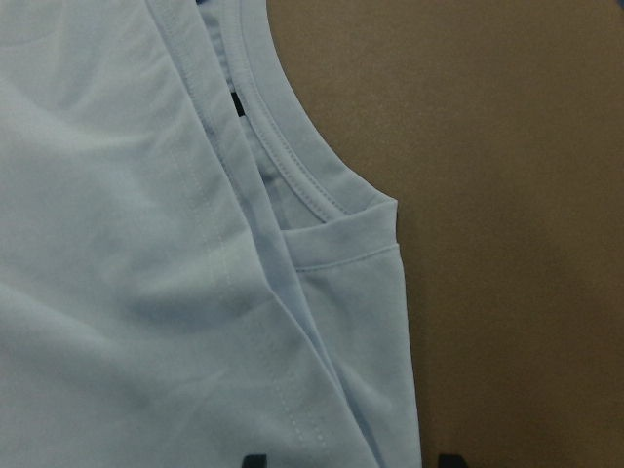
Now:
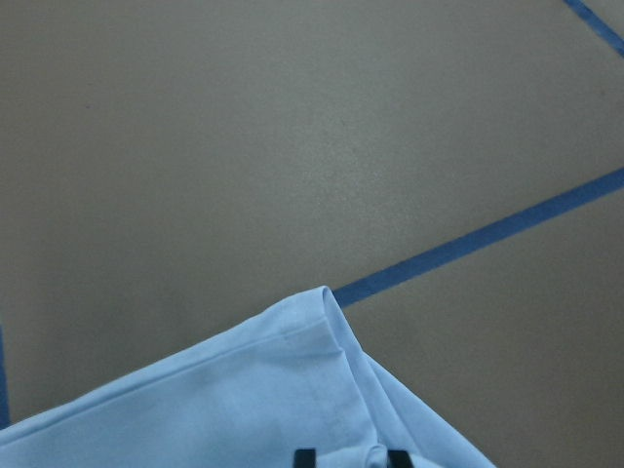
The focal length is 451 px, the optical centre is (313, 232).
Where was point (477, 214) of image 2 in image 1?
out of view
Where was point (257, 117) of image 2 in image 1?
out of view
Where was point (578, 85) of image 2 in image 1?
out of view
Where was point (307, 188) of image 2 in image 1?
out of view
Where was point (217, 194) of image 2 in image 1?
out of view
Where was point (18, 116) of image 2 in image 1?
out of view
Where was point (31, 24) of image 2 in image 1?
out of view
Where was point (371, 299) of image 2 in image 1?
out of view
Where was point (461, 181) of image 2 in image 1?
out of view
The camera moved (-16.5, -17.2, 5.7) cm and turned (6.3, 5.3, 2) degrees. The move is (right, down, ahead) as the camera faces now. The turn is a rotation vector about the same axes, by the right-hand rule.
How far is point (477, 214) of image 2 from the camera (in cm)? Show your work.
In image 1: out of view, so can't triangulate
Depth by eye ≈ 23.6 cm
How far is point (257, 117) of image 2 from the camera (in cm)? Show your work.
In image 1: out of view, so can't triangulate
Depth by eye ≈ 28.0 cm
